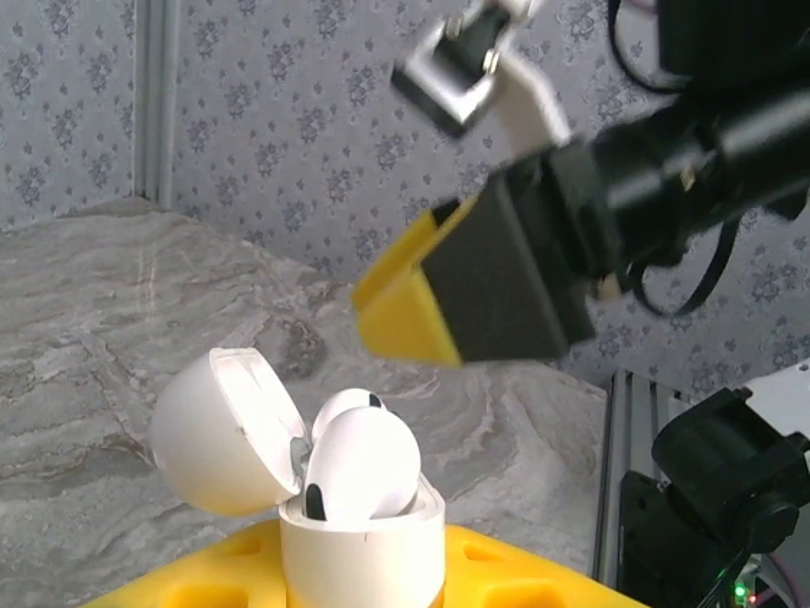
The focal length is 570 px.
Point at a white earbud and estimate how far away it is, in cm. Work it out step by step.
Pixel: (366, 458)
Edge pixels: (309, 458), (418, 475)
Span in the image = sqrt((418 - 309)**2 + (475 - 458)**2) = 110 px
Physical span ~ 1.4 cm
Distance = focal length * physical span / span in the image = 570 * 1.4 / 110 = 7.3 cm
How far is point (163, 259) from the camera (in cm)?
69.3
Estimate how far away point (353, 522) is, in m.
0.066
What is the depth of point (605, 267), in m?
0.185
